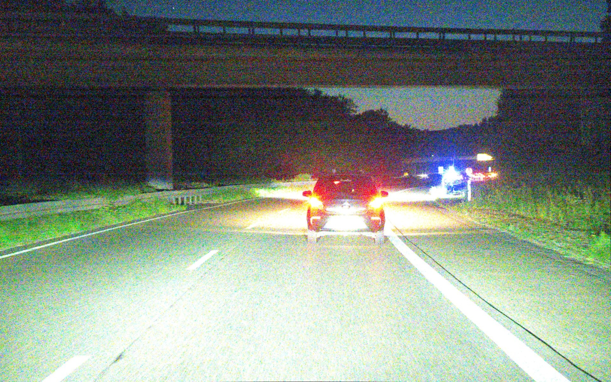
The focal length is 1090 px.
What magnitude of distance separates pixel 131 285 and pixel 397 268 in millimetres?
4677

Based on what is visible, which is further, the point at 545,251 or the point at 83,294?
the point at 545,251

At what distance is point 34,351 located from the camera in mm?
9171

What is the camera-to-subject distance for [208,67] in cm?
4538

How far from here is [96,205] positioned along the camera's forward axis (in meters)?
30.0

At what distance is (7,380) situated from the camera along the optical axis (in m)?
7.86

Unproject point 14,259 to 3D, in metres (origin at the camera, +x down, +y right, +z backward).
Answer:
(1.20, -4.82, -18.22)

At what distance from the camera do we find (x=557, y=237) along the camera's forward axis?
77.8 feet

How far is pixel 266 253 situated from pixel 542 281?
5941 mm

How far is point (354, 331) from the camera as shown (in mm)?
10307

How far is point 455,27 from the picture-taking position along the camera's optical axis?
159 ft

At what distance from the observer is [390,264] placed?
1779 centimetres

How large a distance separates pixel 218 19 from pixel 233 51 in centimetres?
143

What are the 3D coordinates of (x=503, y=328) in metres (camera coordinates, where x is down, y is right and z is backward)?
(1.38, 1.96, -10.66)

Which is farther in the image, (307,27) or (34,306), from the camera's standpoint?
(307,27)

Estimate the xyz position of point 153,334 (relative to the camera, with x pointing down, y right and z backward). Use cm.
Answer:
(134, -138, -1002)

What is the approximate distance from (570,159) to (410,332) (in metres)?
51.6

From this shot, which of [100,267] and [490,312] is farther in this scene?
[100,267]

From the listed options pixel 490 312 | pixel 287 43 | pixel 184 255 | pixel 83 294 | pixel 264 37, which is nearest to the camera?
pixel 490 312

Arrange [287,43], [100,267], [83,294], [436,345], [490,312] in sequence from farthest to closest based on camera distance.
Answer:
[287,43], [100,267], [83,294], [490,312], [436,345]

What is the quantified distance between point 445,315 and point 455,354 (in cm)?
245

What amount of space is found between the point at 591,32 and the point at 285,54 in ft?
52.1

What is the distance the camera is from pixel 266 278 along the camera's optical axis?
15.4m
